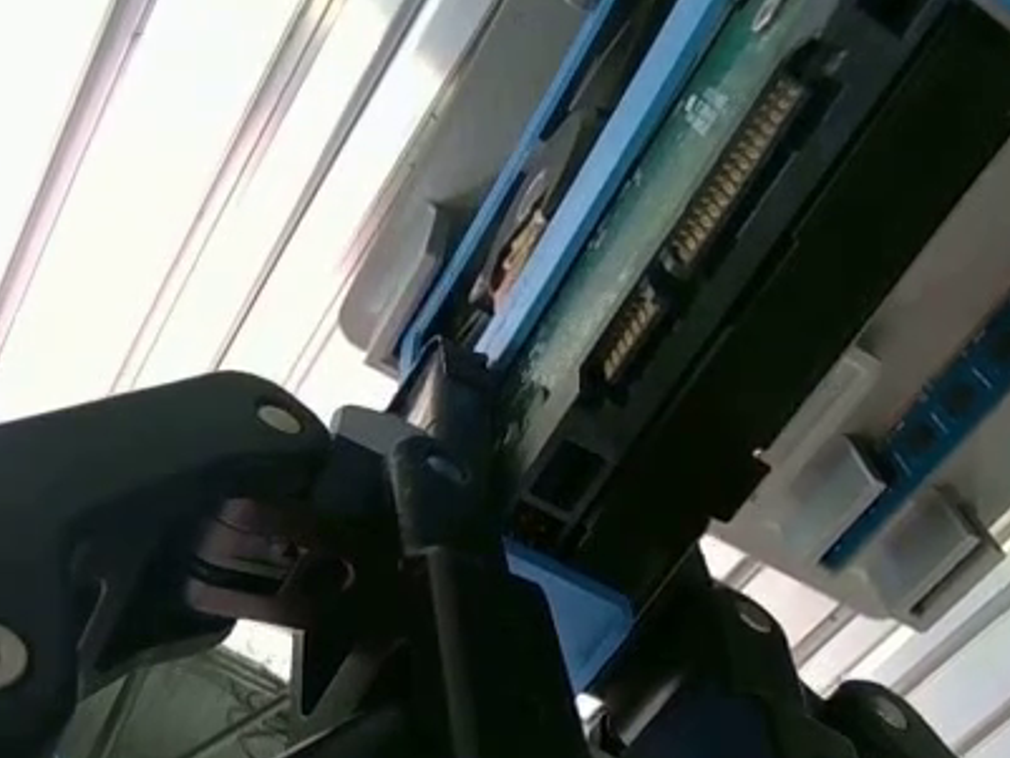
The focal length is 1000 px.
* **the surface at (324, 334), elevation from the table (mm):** 0
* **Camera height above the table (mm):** 276
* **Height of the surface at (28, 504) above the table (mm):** 208
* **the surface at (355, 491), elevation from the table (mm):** 180
